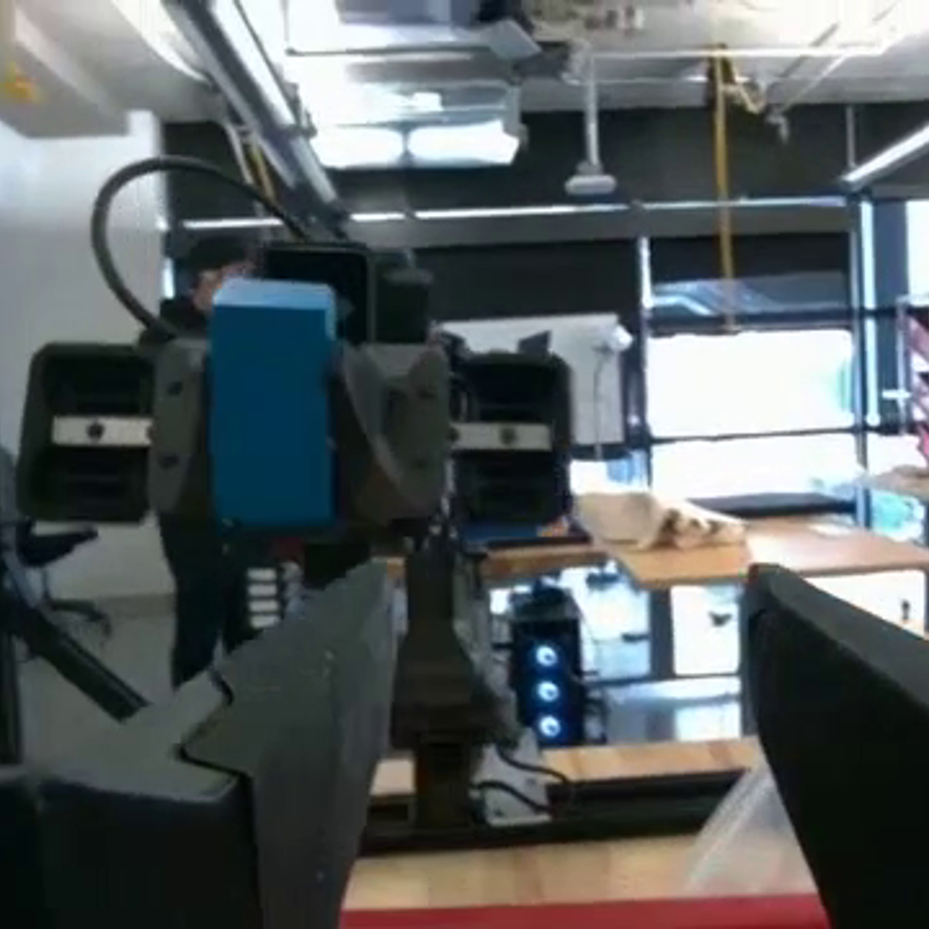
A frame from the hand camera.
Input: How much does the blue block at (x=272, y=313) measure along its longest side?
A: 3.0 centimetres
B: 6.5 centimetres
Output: B: 6.5 centimetres
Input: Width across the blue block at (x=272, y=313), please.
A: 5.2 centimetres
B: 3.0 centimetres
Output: B: 3.0 centimetres
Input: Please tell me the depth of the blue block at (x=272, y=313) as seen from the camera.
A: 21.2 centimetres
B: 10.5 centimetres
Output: A: 21.2 centimetres
